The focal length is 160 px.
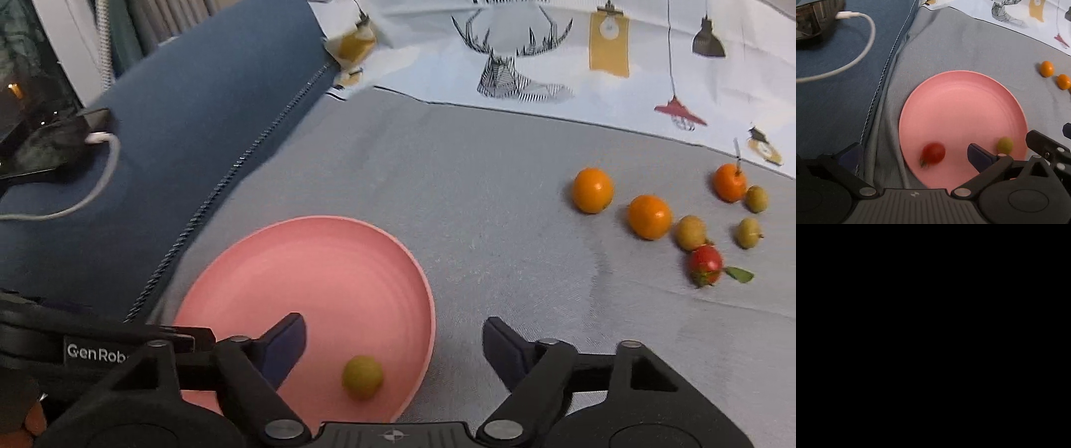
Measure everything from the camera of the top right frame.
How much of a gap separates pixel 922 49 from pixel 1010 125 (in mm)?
210

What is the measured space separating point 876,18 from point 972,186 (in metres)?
0.23

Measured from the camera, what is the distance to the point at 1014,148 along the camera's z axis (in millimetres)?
226

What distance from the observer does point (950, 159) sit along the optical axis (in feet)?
0.73

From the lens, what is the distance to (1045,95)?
0.964 ft

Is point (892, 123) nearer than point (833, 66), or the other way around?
point (833, 66)

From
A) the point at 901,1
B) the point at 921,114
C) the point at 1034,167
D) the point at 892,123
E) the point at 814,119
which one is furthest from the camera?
the point at 901,1

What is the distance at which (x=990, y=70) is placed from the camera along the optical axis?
309 millimetres

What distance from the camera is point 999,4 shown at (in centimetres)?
41.3

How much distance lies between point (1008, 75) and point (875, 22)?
0.884ft

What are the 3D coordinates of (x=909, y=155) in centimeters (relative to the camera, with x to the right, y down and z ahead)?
(-3.1, 5.7, 20.7)

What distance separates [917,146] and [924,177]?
4.4 cm

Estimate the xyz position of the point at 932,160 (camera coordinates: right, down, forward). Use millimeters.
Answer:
(-1, 62, 201)

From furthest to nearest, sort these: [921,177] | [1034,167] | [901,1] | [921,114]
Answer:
[901,1]
[921,114]
[921,177]
[1034,167]

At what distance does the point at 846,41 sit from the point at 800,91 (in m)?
0.07

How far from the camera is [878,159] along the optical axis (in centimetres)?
20.4

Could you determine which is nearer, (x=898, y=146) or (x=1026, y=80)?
(x=898, y=146)

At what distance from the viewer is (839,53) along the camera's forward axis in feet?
0.43

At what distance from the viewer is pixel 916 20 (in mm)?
355

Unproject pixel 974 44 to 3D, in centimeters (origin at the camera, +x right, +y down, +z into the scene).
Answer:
(9.6, -15.1, 33.7)

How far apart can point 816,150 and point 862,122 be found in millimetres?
81

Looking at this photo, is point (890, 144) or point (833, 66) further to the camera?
point (890, 144)

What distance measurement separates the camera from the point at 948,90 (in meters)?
0.26
